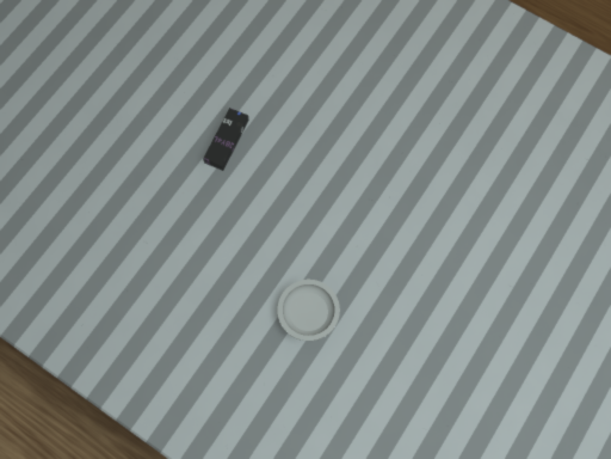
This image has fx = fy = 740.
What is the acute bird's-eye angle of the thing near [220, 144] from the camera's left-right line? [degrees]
66
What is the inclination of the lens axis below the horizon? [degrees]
72
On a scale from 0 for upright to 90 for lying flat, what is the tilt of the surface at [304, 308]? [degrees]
90
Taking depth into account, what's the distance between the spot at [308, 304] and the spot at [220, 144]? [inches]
7.1
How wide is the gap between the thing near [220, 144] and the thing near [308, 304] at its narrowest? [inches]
5.3
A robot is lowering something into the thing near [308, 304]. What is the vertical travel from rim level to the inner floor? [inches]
0.4
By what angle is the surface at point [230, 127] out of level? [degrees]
0
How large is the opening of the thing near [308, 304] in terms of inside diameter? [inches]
1.9
